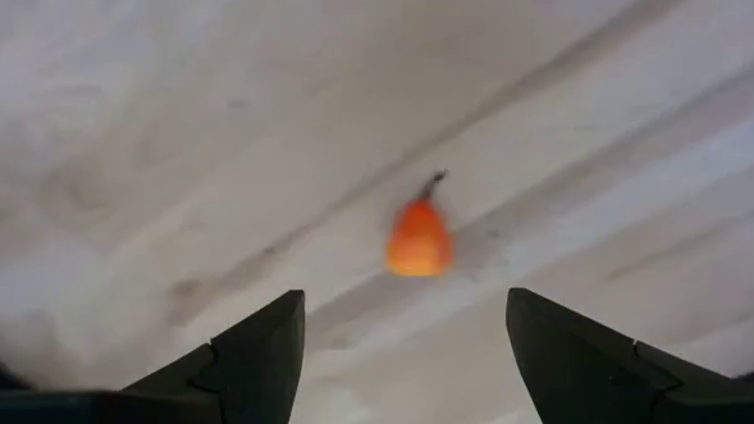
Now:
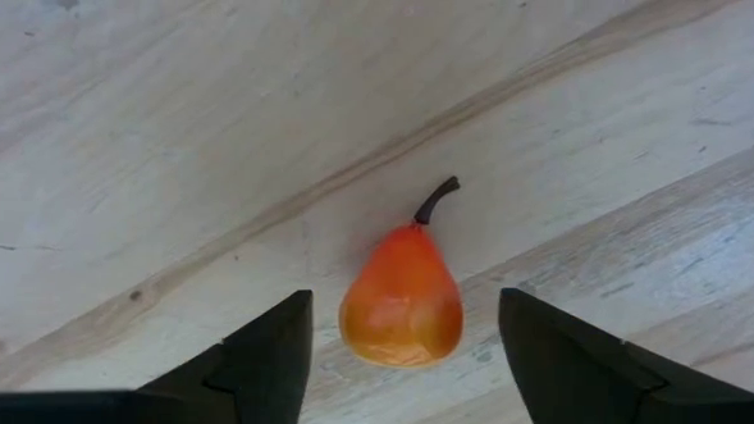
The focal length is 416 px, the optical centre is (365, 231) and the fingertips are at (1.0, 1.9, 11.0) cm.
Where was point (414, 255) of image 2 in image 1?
[423, 214]
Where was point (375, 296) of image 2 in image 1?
[402, 240]
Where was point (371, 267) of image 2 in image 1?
[400, 224]
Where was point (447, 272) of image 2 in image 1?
[443, 224]
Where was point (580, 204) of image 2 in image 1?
[519, 178]
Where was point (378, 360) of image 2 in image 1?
[405, 273]
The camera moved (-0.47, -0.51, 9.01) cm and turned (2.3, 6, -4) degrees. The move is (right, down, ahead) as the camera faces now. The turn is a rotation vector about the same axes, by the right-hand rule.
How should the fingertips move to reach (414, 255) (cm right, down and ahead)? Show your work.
Same point in image 1: (423, 214)
Lens distortion: small
Corrected for the turn = (423, 214) rotated by (-2.3, -6, 4) degrees = (380, 233)
Parallax in x = 380 - 414 = -34 px
Pixels from centre = 380 - 365 = 15 px
Depth = (focal length * move right - pixels from centre * move ahead) / parallax = (416 * (-0.47) - 15 * 9.01) / (-34) = (-195.52 - 135.15) / (-34) = -330.67 / (-34) = 9.7 cm
Right of the camera = (x - centre x) * depth / focal length = (414 - 365) * 9.7 / 416 = 1.1 cm
Down from the camera = (y - centre y) * depth / focal length = (255 - 231) * 9.7 / 416 = 0.6 cm
From the fingertips = (right, down, depth) - fingertips = (1.1, 0.6, 9.7) - (1.0, 1.9, 11.0) = (0.1, -1.3, -1.3) cm
Between the fingers? maybe
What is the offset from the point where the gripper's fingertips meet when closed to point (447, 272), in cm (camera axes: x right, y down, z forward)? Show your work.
Same point in image 1: (443, 224)
Lens distortion: small
Corrected for the turn = (443, 224) rotated by (-2.3, -6, 4) degrees = (398, 245)
Parallax in x = 398 - 447 = -49 px
Pixels from centre = 398 - 365 = 33 px
Depth = (focal length * move right - pixels from centre * move ahead) / parallax = (416 * (-0.47) - 33 * 9.01) / (-49) = (-195.52 - 297.33) / (-49) = -492.85 / (-49) = 10.1 cm
Right of the camera = (x - centre x) * depth / focal length = (447 - 365) * 10.1 / 416 = 2.0 cm
Down from the camera = (y - centre y) * depth / focal length = (272 - 231) * 10.1 / 416 = 1.0 cm
From the fingertips = (right, down, depth) - fingertips = (2.0, 1.0, 10.1) - (1.0, 1.9, 11.0) = (1.0, -0.9, -0.9) cm
Between the fingers? maybe
